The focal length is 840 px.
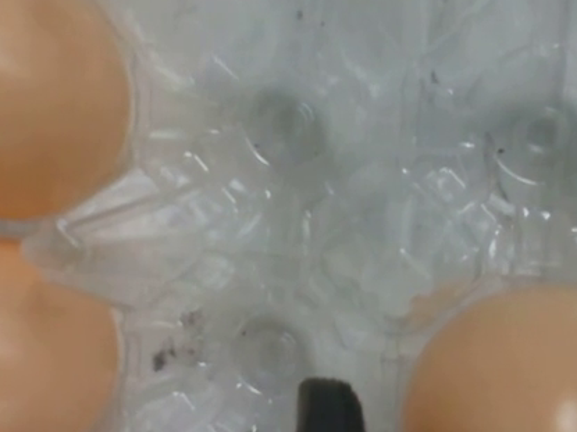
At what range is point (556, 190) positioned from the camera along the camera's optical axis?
0.563 ft

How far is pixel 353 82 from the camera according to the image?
7.07 inches

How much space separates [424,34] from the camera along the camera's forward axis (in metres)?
0.177

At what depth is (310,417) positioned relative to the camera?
0.323 ft

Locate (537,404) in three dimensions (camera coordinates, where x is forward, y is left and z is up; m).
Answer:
(0.124, -0.036, -0.027)

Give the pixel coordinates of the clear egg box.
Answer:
(348, 202)

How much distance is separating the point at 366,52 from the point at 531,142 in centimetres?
3.8

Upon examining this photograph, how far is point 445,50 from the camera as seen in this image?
176mm

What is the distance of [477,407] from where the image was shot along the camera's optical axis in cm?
12.7

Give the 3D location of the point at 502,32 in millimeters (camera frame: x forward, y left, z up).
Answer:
(175, -42, 36)

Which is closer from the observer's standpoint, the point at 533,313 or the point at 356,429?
the point at 356,429

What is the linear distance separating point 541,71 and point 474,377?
72 mm

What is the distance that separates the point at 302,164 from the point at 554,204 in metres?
0.051

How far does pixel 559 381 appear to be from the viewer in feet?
0.412

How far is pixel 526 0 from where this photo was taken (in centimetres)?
17.4
